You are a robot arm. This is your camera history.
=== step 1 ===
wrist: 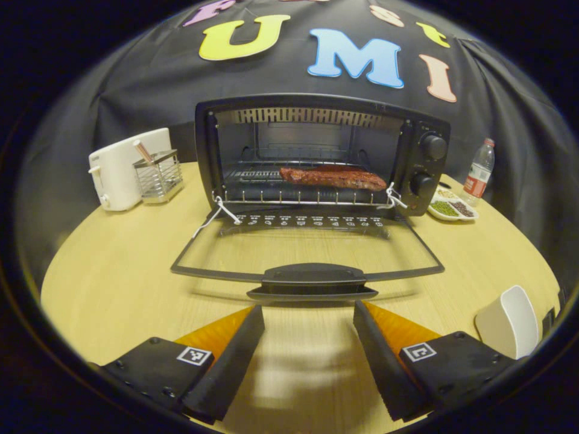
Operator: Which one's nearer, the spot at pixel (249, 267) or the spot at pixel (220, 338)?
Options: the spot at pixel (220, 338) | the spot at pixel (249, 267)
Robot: the spot at pixel (220, 338)
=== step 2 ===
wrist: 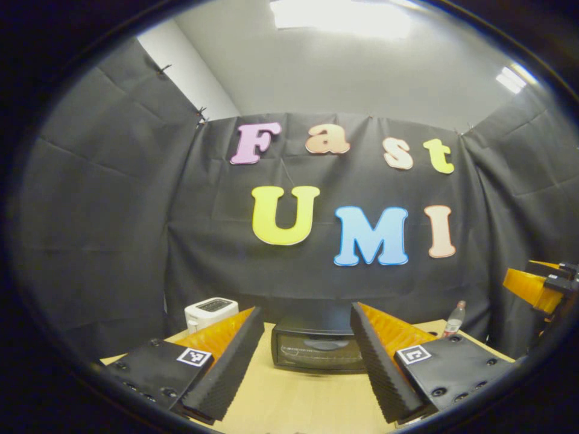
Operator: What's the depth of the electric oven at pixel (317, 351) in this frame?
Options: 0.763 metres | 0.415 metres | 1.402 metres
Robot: 0.415 metres
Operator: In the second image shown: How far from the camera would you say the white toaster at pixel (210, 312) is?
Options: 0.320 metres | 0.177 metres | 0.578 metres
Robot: 0.578 metres
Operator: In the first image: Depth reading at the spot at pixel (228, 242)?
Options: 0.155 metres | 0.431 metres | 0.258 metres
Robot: 0.258 metres
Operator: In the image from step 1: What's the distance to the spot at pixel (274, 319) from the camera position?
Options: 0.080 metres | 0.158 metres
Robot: 0.158 metres
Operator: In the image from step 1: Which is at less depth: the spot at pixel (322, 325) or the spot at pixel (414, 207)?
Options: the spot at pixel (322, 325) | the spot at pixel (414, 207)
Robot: the spot at pixel (322, 325)
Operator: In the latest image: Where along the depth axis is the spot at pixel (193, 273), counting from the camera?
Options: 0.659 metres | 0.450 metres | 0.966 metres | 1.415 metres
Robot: 0.966 metres
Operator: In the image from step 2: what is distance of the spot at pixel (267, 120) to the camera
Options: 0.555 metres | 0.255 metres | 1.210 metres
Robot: 1.210 metres
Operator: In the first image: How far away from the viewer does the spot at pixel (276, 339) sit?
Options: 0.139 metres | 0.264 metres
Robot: 0.139 metres
